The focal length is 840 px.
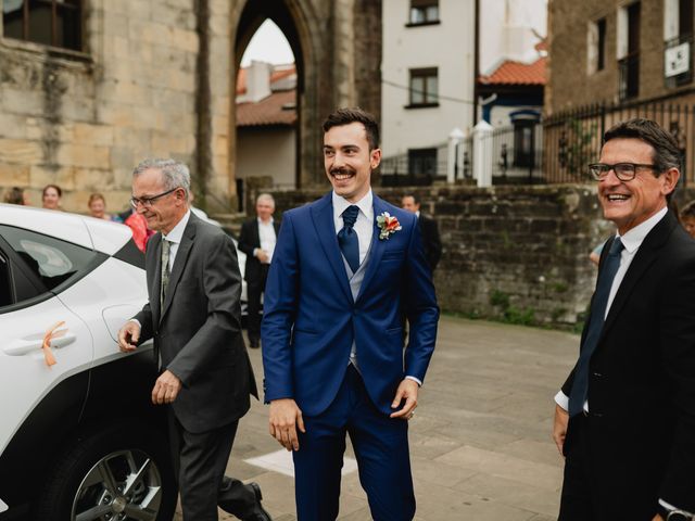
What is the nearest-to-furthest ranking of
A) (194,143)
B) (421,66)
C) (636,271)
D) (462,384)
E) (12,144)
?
(636,271) → (462,384) → (12,144) → (194,143) → (421,66)

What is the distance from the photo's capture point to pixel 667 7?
64.3ft

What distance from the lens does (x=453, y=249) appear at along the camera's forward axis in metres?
13.7

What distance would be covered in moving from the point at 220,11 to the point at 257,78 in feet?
97.9

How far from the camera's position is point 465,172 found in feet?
51.1

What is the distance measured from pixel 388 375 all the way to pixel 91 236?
1642mm

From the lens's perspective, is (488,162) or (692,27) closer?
(488,162)

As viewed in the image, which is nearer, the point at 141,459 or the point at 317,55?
the point at 141,459

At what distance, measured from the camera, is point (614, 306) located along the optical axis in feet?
8.38

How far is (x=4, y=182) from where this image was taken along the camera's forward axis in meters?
13.0

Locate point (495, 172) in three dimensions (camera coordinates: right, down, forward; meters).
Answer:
(2.76, -1.65, 15.56)

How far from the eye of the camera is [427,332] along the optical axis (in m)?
3.18

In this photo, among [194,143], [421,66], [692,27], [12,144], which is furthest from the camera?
[421,66]

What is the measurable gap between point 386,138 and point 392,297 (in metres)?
35.4

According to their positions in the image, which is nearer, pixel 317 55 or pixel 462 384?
pixel 462 384

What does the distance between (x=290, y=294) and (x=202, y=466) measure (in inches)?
36.1

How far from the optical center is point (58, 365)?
11.5 feet

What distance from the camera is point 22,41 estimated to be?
13.2 metres

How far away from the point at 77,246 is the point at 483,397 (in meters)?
4.80

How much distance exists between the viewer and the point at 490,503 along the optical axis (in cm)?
486

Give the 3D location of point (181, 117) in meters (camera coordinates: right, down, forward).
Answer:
(-3.09, -2.66, 15.59)

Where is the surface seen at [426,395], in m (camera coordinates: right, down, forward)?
(0.72, 1.24, 7.70)

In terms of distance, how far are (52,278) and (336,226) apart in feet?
4.54
